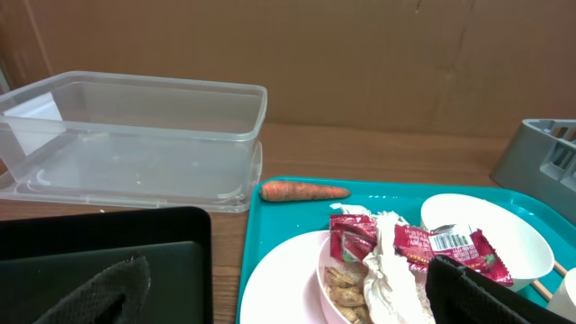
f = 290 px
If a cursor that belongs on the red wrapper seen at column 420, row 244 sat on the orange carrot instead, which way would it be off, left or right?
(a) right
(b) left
(b)

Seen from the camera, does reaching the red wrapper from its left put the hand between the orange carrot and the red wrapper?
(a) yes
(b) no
(a)

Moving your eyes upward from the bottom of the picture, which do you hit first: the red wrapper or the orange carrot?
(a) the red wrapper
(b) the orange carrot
(a)

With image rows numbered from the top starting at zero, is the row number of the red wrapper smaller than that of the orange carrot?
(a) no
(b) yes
(a)

